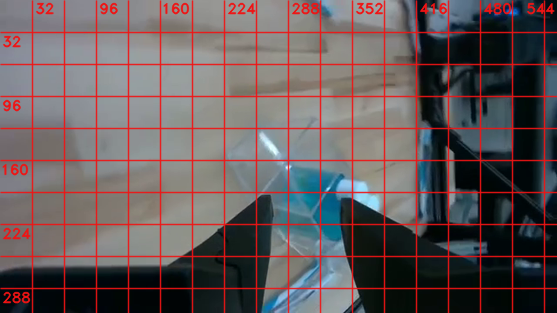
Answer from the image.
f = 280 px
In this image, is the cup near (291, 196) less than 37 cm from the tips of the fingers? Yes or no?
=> Yes
